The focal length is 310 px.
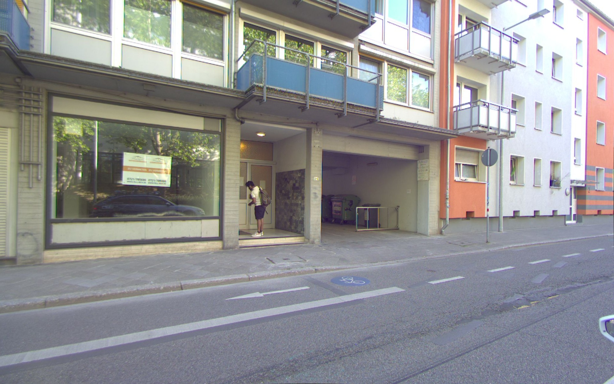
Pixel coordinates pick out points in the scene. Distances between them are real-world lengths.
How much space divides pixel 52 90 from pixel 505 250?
474 inches

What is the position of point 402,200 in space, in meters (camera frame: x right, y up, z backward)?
(3.96, -0.27, -13.35)

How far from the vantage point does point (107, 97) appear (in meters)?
6.96

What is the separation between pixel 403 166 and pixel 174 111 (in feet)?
30.4

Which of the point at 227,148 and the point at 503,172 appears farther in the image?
the point at 503,172

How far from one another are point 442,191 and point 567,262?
502 centimetres

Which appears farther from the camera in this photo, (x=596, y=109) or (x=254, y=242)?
(x=596, y=109)

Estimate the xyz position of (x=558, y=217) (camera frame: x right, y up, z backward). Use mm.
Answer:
(13955, -1219, -17630)

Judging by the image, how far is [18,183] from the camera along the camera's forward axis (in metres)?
6.12

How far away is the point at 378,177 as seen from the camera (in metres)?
14.6

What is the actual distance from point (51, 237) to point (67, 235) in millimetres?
270

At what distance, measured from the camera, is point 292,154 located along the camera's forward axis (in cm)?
1038

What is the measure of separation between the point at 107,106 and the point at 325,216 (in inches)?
485

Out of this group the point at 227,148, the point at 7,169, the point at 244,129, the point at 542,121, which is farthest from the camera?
the point at 542,121

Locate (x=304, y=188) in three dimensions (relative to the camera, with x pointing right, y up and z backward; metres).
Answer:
(-0.15, 0.16, -9.60)

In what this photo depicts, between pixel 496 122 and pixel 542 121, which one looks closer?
pixel 496 122

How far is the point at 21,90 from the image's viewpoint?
20.0ft

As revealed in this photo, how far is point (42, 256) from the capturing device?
6332 mm

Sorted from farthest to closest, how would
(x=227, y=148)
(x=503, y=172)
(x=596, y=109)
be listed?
(x=596, y=109)
(x=503, y=172)
(x=227, y=148)

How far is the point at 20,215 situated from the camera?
616 centimetres

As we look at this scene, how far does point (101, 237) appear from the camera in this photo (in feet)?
22.7

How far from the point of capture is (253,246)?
841cm

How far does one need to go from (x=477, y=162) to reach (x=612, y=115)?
15.3m
